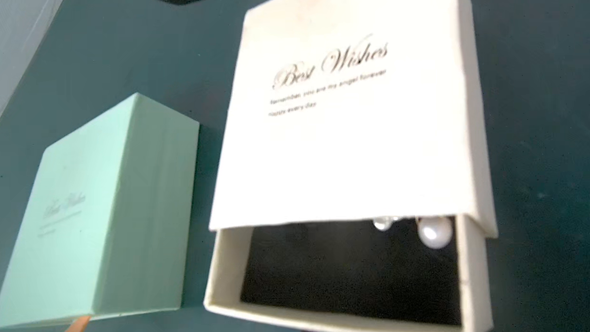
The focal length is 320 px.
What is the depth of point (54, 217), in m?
0.16
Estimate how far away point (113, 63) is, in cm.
28.5
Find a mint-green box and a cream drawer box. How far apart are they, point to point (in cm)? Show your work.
Mint-green box: at (106, 208), depth ≈ 13.9 cm
Cream drawer box: at (349, 119), depth ≈ 9.0 cm
Offset across the image ≈ 10.8 cm
Depth offset = 13.9 - 9.0 = 4.9 cm
Straight-line distance = √(offset across the image² + depth offset²) = √(10.8² + 4.9²) = 11.9 cm
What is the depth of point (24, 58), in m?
0.43
